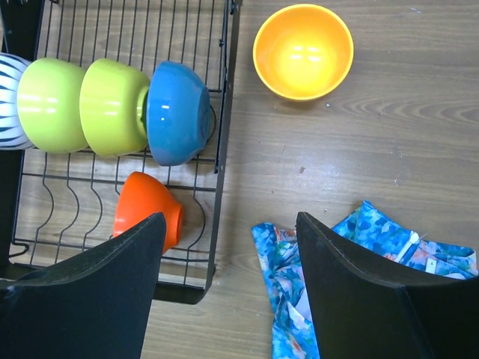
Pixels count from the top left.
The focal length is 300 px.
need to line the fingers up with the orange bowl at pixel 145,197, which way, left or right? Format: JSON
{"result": "left"}
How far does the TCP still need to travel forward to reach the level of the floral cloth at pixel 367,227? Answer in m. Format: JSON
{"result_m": 0.091}
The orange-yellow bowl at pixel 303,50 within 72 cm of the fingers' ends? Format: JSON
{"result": true}
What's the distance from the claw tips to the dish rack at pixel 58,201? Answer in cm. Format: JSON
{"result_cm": 36.7}
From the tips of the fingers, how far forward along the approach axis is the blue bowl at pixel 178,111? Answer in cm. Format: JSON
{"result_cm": 15.5}
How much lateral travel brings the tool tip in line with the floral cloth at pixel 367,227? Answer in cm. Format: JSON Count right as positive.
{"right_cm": 14.9}
